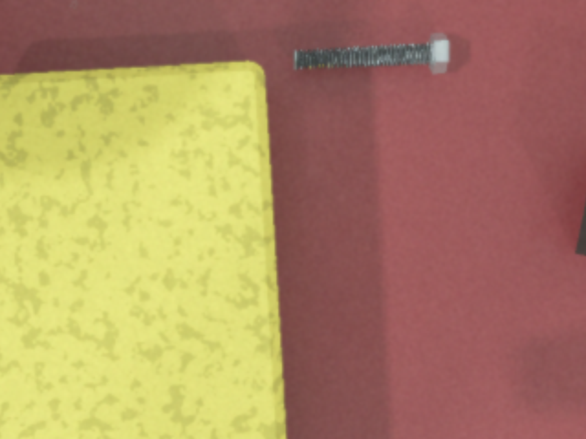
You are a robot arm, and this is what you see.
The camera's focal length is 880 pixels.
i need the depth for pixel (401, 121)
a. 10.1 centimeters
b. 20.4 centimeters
b
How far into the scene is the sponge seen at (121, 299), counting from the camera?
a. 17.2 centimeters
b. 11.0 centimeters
a
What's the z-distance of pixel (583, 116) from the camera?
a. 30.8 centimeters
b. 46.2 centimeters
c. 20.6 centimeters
c
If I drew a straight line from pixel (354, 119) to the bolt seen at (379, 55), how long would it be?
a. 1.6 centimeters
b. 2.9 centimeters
a
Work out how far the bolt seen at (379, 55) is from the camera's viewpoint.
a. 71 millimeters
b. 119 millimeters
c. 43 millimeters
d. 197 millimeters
d
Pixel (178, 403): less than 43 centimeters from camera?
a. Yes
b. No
a
